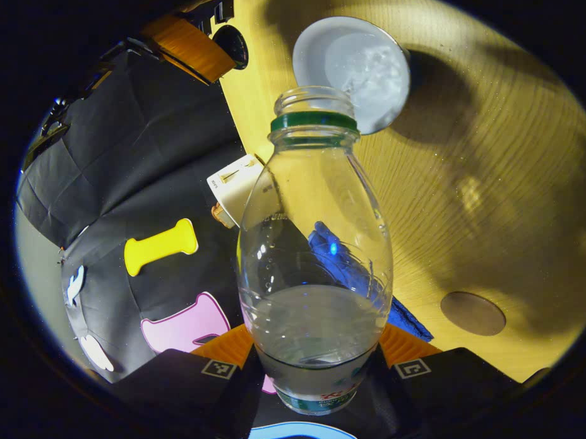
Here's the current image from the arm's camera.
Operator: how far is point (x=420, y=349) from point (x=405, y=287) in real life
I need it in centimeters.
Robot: 22.8 centimetres
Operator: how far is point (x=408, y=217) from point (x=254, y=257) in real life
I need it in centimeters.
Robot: 15.7 centimetres
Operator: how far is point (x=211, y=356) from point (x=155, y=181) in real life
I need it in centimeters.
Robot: 66.4 centimetres
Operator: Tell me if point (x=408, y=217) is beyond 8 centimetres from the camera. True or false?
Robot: True
